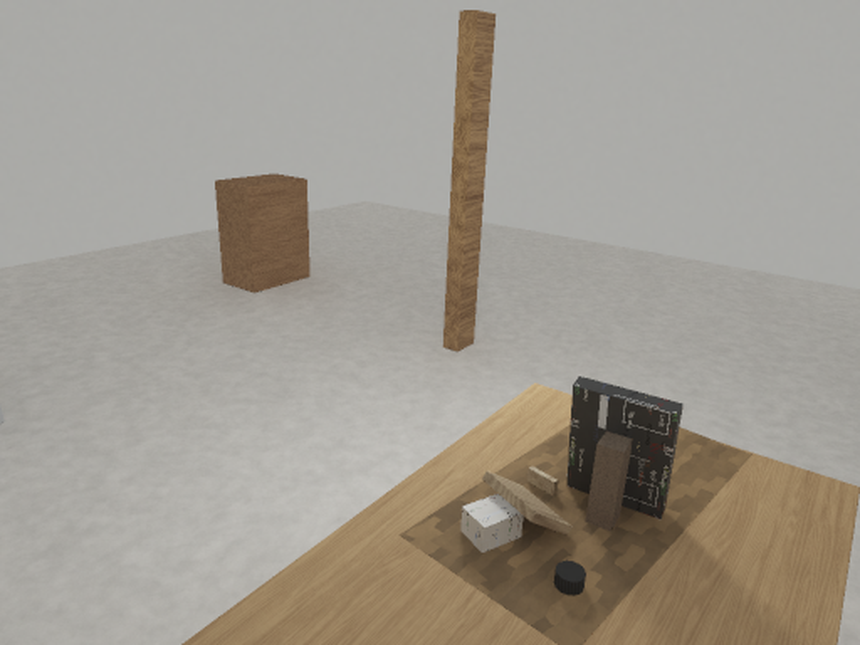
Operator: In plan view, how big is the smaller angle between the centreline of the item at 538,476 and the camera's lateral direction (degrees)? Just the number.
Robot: 47
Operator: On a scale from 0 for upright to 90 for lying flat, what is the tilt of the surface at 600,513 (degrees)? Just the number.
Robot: 0
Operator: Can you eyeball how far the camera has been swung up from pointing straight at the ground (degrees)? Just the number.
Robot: 69
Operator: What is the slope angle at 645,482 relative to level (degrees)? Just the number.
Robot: 79
